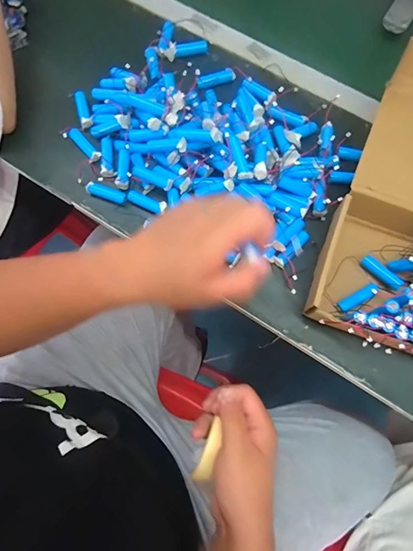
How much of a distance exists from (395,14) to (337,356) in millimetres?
472

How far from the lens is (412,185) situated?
38.2cm

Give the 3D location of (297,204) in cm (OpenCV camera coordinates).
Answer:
(10.8, -8.4, 40.8)

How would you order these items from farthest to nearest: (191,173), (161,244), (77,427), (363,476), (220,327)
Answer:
(220,327)
(363,476)
(191,173)
(77,427)
(161,244)

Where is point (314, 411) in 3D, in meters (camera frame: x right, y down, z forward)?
(0.174, 0.219, 0.554)

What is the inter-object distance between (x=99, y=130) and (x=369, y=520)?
27.97 inches

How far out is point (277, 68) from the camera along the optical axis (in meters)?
0.481

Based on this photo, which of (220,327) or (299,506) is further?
(220,327)

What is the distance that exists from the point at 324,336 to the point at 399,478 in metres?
0.380

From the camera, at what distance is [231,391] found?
0.357 metres

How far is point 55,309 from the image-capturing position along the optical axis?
0.320 meters

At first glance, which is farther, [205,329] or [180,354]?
[205,329]

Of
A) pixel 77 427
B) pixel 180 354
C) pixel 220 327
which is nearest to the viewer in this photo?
pixel 77 427

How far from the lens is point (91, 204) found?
43.7 cm

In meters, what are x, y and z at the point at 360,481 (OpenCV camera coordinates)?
(0.208, 0.278, 0.463)

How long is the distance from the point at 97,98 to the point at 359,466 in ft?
2.013

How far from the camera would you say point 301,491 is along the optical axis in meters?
0.456

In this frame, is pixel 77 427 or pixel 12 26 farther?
pixel 12 26

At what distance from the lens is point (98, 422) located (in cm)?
39.0

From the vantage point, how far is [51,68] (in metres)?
0.539

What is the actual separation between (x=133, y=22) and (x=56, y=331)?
1.576 feet

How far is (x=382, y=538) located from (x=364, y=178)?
53.0 cm

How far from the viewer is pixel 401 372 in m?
0.381
